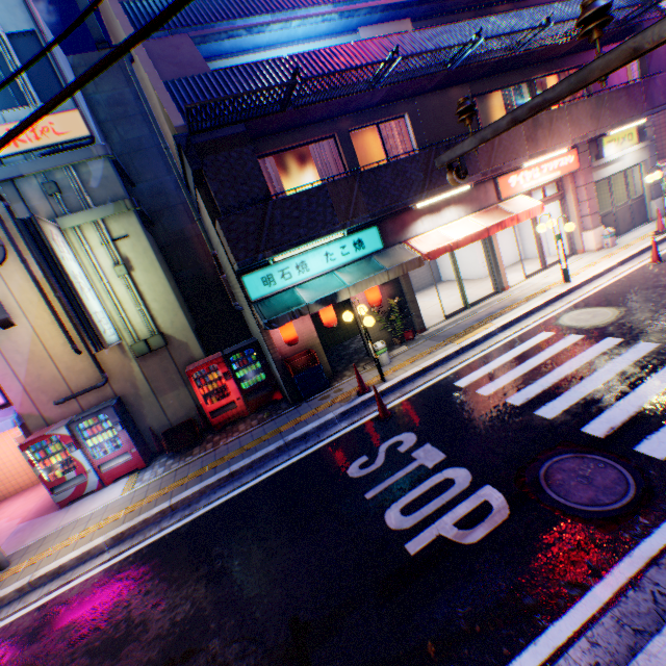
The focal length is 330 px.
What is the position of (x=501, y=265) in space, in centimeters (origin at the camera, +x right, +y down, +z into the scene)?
(631, -252, 1251)

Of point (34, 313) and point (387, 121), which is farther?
point (387, 121)

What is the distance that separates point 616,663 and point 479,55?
12.4 meters

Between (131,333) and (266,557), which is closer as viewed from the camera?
(266,557)

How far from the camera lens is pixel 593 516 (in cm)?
402

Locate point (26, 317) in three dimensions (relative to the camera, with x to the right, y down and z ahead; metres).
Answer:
(-8.34, -0.41, 9.06)

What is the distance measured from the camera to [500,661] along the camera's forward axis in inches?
122

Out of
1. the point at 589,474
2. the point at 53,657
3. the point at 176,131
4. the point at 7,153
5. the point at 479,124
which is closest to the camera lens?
the point at 589,474

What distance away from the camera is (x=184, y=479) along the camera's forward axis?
8.10 meters

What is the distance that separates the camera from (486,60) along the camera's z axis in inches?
384

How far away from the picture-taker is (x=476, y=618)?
348 cm

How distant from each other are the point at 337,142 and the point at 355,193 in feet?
7.70

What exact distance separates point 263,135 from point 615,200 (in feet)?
53.7

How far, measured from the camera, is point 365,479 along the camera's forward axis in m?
6.09

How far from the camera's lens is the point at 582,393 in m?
6.13

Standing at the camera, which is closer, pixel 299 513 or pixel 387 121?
pixel 299 513

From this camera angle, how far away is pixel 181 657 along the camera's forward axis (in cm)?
423

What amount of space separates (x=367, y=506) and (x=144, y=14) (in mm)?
13355

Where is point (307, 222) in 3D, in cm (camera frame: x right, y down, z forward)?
(-65, -281, 845)

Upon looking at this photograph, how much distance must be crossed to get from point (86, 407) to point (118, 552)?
4751mm

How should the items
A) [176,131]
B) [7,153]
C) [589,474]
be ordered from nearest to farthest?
1. [589,474]
2. [176,131]
3. [7,153]

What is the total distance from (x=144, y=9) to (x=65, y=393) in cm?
1094

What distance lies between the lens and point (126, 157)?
38.0 feet
